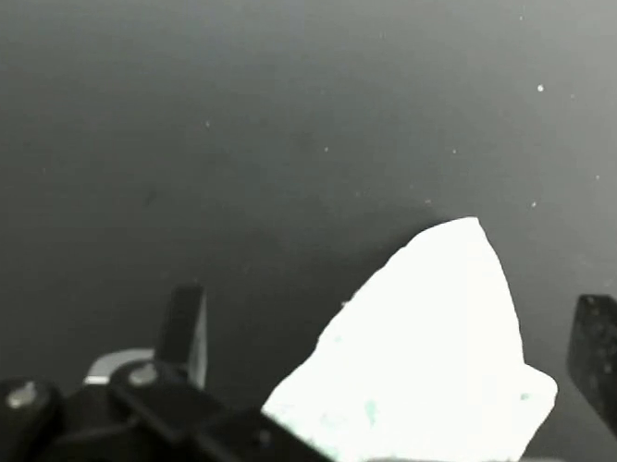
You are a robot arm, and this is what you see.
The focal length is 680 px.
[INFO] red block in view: false
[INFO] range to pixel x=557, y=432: 0.38 m
